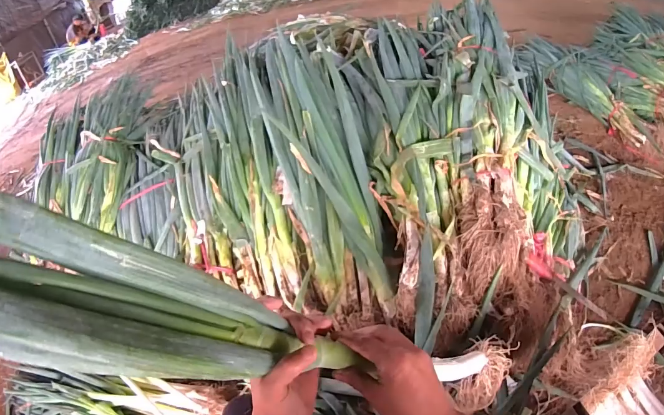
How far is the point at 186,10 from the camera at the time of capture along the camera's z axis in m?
5.123

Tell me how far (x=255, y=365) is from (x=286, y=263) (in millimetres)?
627

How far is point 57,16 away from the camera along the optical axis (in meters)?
5.625

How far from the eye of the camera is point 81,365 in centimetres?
23.2

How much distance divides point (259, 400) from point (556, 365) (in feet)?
2.875

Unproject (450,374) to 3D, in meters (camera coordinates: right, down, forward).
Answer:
(0.148, 0.200, 0.420)

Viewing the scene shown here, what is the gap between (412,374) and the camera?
307mm

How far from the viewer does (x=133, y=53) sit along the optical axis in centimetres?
464.6

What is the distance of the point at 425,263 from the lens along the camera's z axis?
2.594 feet

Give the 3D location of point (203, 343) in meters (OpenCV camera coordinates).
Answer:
(-0.105, 0.110, 0.287)

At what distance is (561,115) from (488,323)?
4.523 ft

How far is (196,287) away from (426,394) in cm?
22.4

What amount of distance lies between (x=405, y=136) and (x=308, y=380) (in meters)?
0.692

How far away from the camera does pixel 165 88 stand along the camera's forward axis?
9.719 feet

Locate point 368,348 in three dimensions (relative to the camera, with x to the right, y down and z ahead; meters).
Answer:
(0.035, 0.129, 0.334)

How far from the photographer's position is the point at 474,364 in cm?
44.4

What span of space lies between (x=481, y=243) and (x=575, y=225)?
573mm

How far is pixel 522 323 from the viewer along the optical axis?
2.442 ft
